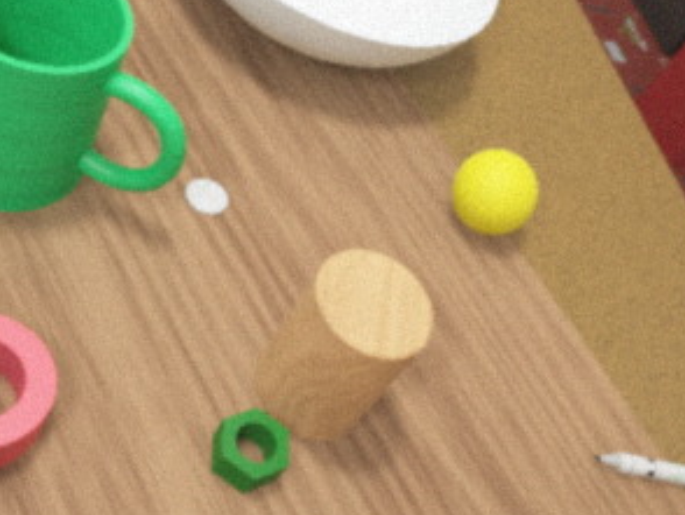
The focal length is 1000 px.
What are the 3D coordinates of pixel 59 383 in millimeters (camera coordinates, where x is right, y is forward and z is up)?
(-103, 368, -46)

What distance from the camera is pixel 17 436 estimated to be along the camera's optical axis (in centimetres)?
32.9

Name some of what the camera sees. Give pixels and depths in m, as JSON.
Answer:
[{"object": "cylinder", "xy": [343, 343], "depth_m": 0.350}, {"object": "ball", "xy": [495, 192], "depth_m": 0.481}, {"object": "mug", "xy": [19, 110], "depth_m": 0.358}, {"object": "coin", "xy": [206, 196], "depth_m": 0.447}, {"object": "nut", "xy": [259, 434], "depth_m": 0.381}]

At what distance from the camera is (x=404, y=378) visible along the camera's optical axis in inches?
17.14

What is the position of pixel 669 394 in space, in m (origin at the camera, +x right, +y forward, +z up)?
(0.165, 0.500, -0.069)

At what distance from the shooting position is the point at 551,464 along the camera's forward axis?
0.441 m

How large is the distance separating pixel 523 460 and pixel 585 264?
139 millimetres

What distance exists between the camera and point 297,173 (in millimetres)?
483

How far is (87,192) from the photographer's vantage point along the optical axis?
0.424 metres

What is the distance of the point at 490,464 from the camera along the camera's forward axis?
16.82 inches

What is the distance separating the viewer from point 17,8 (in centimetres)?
40.4

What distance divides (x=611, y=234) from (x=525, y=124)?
0.272ft

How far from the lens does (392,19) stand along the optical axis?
580 mm
